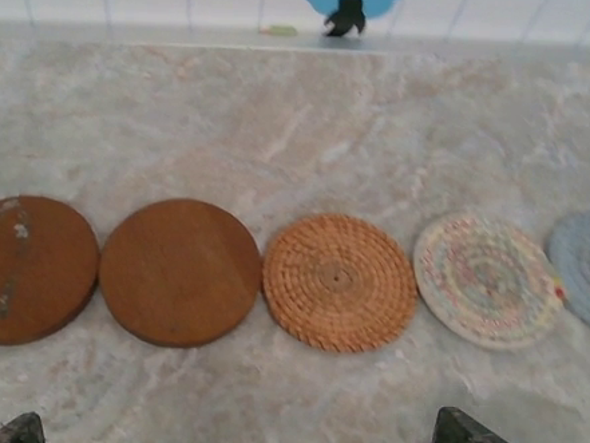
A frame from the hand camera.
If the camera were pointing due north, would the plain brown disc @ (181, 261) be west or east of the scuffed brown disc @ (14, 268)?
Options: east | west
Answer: east
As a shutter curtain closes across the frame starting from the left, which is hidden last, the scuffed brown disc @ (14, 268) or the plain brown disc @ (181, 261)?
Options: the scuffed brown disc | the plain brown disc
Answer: the plain brown disc
